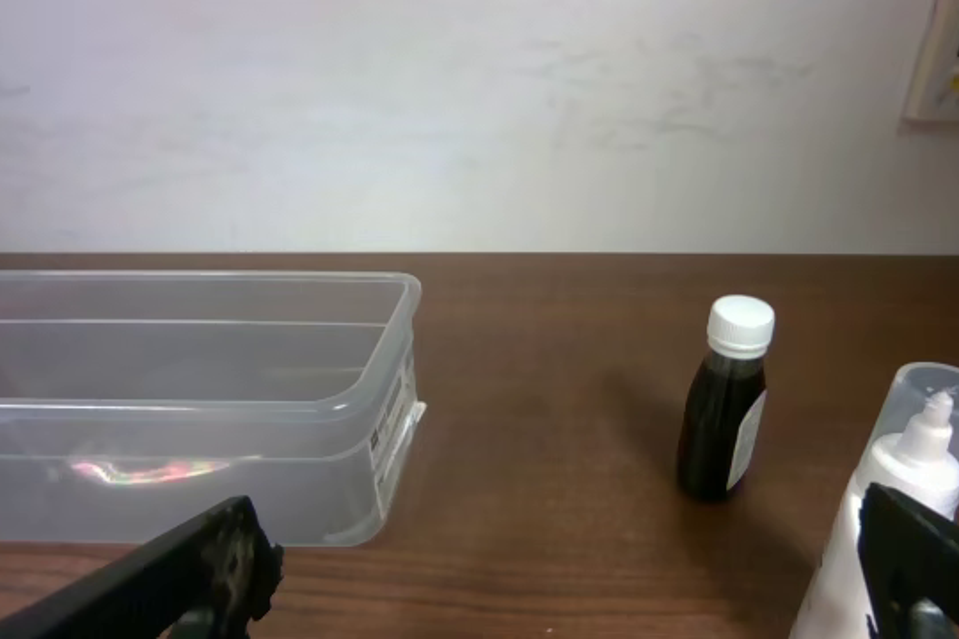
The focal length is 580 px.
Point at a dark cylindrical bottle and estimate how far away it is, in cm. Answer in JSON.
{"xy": [729, 384], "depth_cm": 28.6}
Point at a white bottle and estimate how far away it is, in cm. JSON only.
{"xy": [910, 462], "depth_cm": 17.3}
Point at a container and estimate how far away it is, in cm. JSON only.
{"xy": [98, 441], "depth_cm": 25.7}
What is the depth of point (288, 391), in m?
0.389
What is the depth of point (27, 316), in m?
0.369
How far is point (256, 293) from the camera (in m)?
0.356
